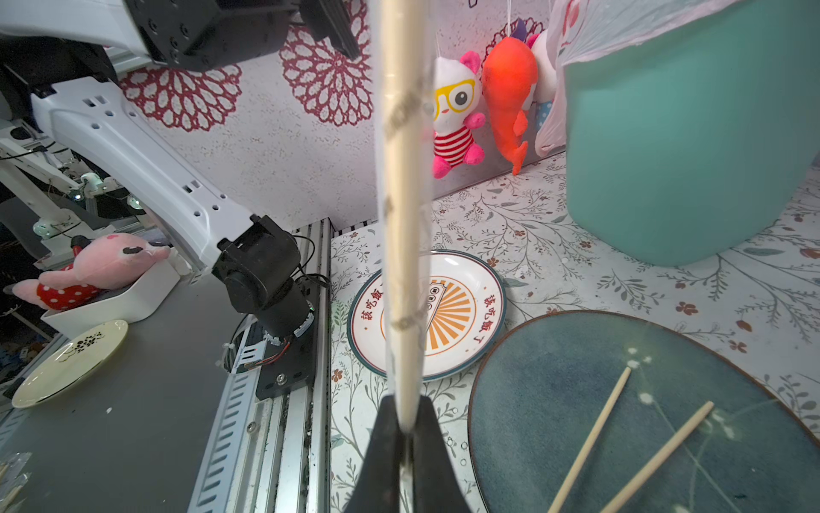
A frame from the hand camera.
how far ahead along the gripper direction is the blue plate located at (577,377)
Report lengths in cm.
About 12.3cm.

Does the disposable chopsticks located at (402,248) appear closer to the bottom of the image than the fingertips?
No.

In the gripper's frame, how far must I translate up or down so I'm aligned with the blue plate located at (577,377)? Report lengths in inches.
It's 4.8in down.

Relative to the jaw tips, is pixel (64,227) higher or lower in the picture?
In the picture, pixel (64,227) appears higher than the jaw tips.

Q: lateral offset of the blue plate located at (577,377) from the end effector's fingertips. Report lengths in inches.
Just about 6.0in right.

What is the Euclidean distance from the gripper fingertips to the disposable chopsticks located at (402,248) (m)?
Distance is 0.063m.

